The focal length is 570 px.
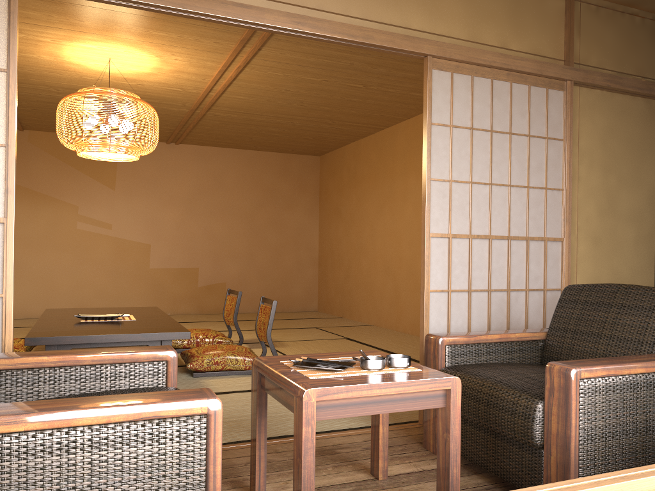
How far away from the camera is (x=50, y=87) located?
5.56 metres

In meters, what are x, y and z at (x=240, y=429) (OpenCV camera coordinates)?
(-0.44, 0.87, 2.85)

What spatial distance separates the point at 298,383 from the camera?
1681mm

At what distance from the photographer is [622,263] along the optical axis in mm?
3605

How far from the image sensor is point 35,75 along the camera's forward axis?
520cm

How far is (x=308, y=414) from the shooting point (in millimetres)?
1605

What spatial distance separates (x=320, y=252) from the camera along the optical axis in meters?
9.05

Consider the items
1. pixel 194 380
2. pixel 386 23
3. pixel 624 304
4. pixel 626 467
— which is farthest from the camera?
pixel 194 380

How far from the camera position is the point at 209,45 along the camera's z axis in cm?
438

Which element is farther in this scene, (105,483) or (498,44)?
(498,44)

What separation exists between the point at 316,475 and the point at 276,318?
5.74 metres

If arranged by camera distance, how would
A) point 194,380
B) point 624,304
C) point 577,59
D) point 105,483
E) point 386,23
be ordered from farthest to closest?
1. point 194,380
2. point 577,59
3. point 386,23
4. point 624,304
5. point 105,483

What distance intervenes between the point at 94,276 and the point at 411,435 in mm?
6244

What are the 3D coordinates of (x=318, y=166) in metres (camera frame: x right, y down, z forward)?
(-0.14, -1.45, 9.13)

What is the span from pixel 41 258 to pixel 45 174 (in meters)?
1.13

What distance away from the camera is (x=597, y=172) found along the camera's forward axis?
352 centimetres

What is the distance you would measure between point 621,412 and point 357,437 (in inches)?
49.0

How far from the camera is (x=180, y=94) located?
5754 millimetres

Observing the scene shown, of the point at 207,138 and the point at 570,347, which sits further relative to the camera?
the point at 207,138

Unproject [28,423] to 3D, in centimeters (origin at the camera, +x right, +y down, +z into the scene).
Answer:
(-64, 36, 122)

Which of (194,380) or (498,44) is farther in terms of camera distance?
(194,380)

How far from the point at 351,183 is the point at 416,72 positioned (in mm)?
3155

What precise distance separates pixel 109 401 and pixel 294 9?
2110 millimetres
